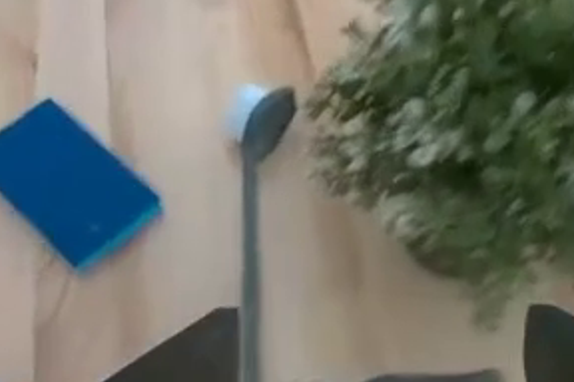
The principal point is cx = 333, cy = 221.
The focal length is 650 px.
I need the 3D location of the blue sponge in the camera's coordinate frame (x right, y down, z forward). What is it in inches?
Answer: -5.8, -0.8, 14.8
